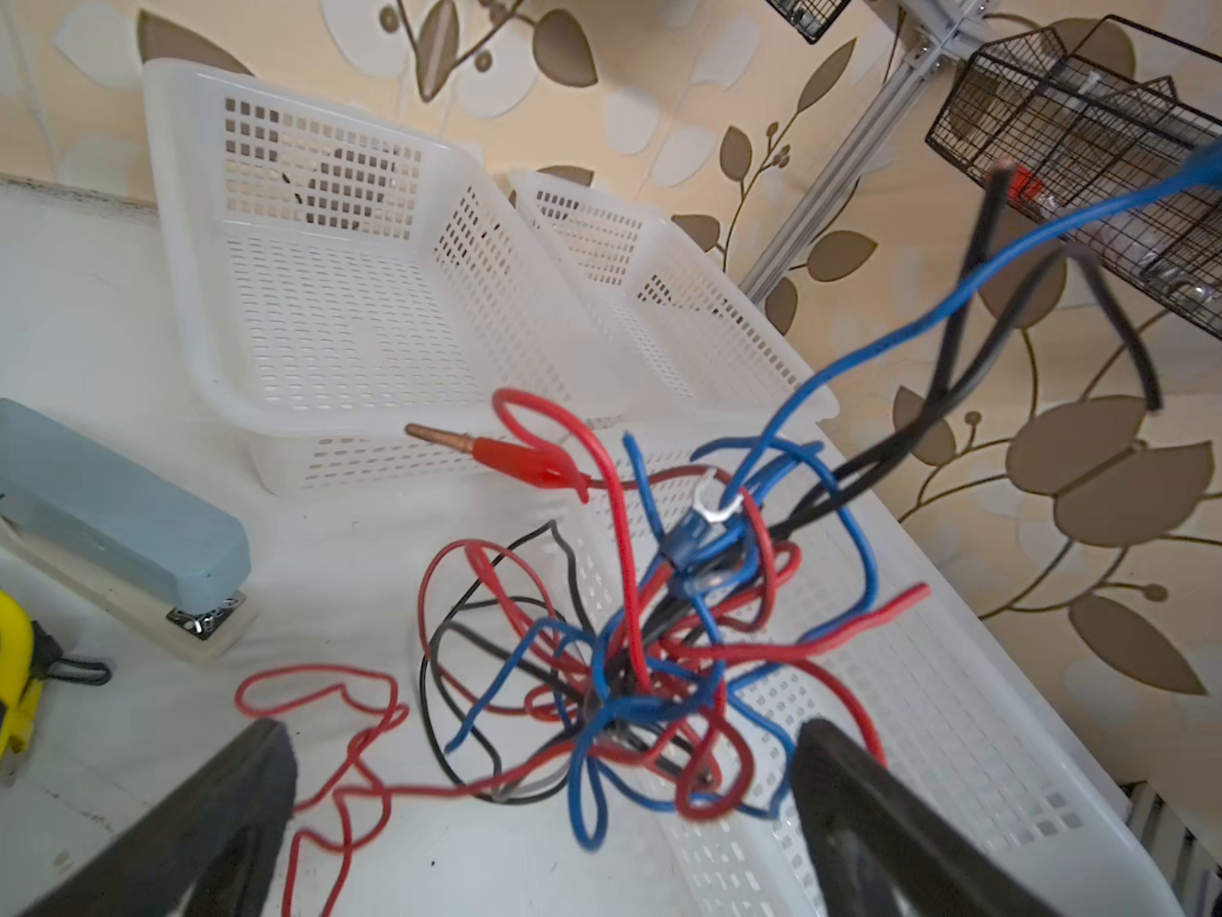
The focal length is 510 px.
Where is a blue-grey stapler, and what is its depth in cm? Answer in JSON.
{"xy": [82, 509], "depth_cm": 20.8}
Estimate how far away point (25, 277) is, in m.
0.333
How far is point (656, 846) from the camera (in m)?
0.281
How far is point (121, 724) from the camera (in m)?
0.218
